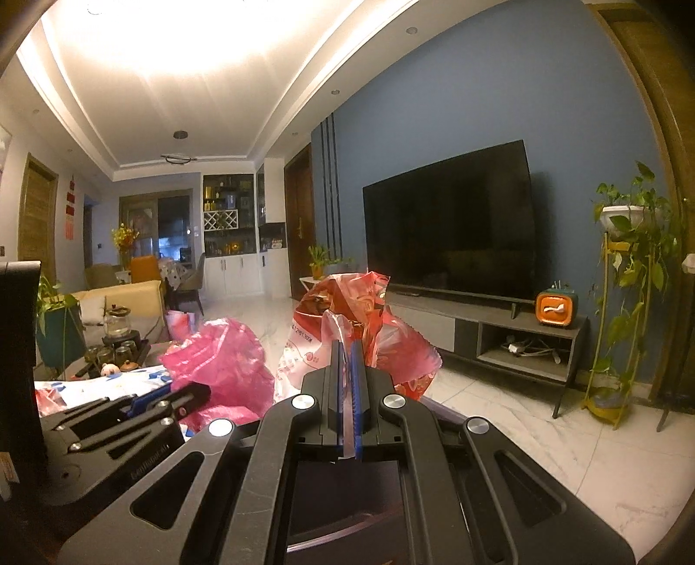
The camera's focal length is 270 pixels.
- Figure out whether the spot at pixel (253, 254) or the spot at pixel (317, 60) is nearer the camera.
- the spot at pixel (317, 60)
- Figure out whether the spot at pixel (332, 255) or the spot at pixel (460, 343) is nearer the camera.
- the spot at pixel (460, 343)
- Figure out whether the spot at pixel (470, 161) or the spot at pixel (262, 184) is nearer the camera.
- the spot at pixel (470, 161)
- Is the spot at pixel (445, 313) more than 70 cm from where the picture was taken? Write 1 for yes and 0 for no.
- 1
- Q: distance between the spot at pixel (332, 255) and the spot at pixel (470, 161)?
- ~210 cm
